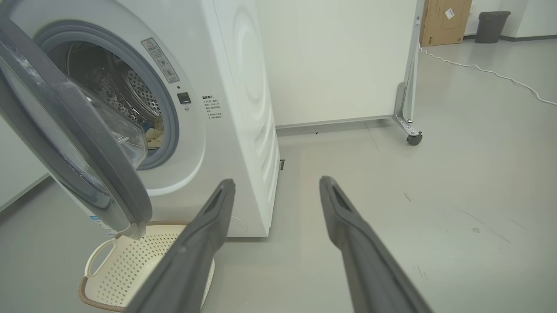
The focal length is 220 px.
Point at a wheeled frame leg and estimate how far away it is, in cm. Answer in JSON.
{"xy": [414, 135], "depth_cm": 93.1}
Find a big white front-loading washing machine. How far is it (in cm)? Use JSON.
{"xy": [159, 59], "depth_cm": 38.1}
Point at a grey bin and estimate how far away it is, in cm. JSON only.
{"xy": [492, 18], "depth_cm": 221.5}
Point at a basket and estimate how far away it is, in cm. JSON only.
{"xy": [109, 286], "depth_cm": 54.4}
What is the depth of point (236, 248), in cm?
66.1
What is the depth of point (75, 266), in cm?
69.5
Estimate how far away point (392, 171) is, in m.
0.836
